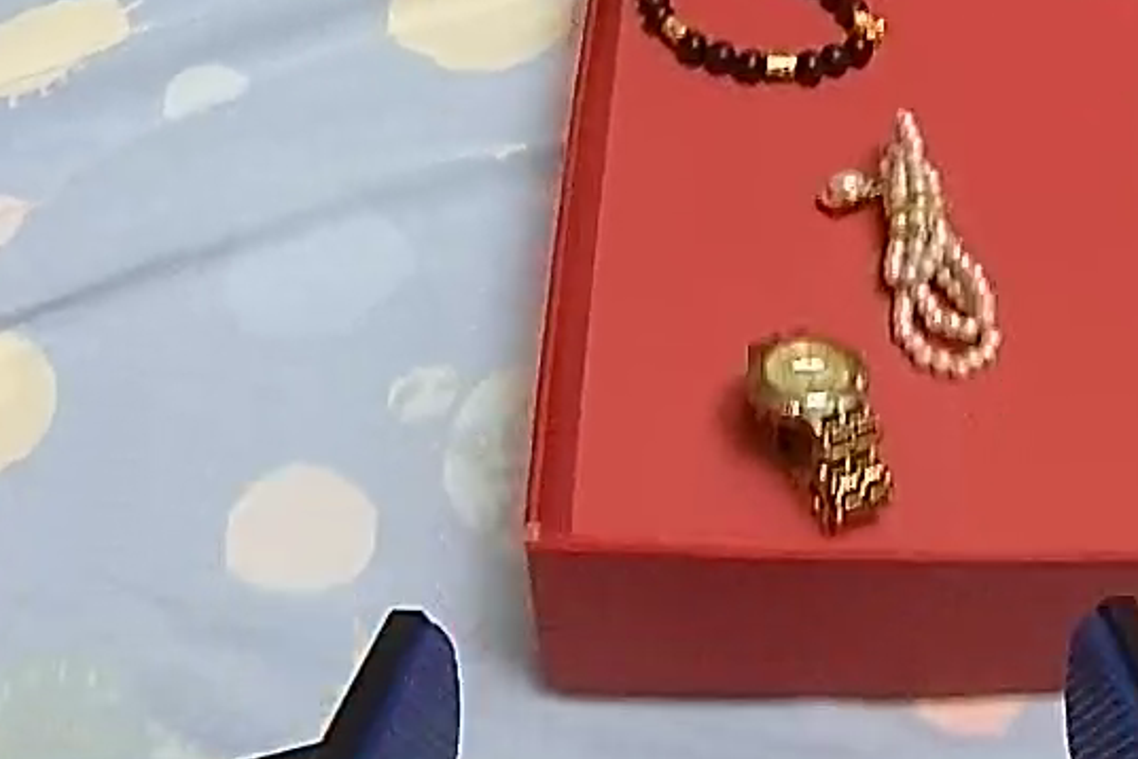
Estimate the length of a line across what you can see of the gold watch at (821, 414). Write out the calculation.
Real size: about 3.7 cm
Edges: (782, 335), (871, 514)
Size in pixels = sqrt((871 - 782)^2 + (514 - 335)^2) = 200 px
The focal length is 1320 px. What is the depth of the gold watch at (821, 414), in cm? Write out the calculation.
Depth = focal length * real size / size in pixels = 1320 * 3.7 / 200 = 24.4 cm
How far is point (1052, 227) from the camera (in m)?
0.307
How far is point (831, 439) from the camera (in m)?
0.235
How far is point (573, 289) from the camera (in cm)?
24.0
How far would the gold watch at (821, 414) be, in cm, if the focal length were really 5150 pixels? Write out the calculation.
Depth = focal length * real size / size in pixels = 5150 * 3.7 / 200 = 95.3 cm
